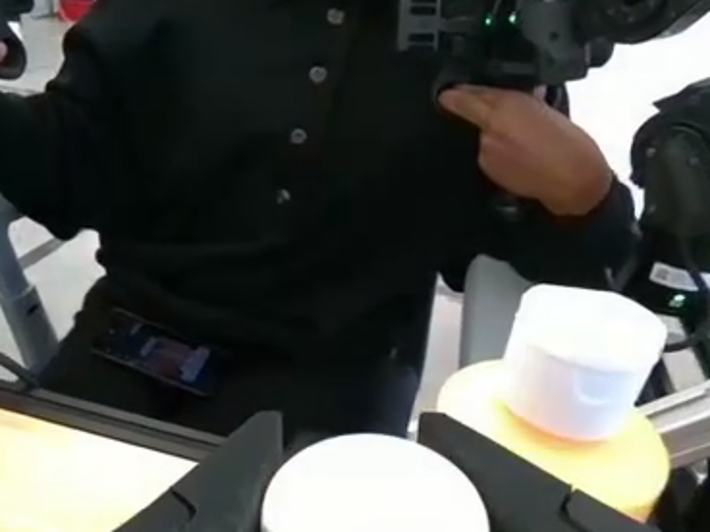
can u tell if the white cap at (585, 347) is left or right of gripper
Right, I think.
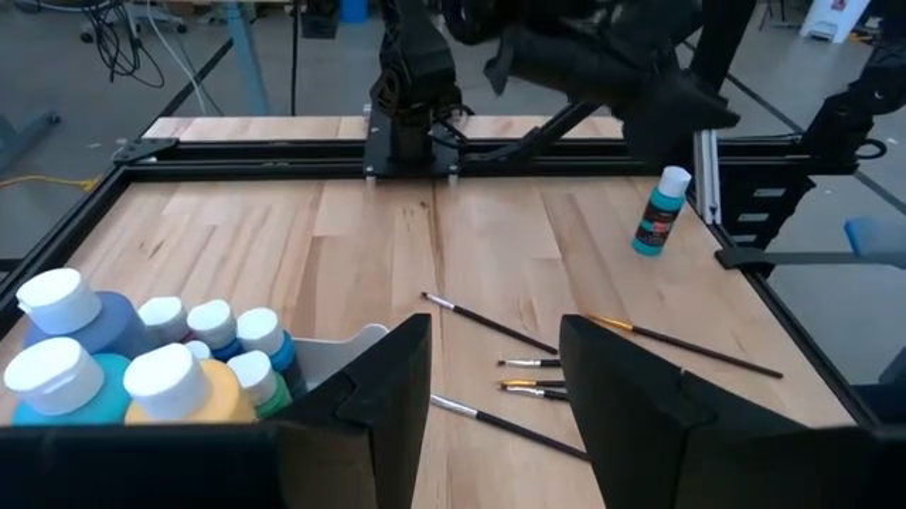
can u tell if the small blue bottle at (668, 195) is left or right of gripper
Right, I think.
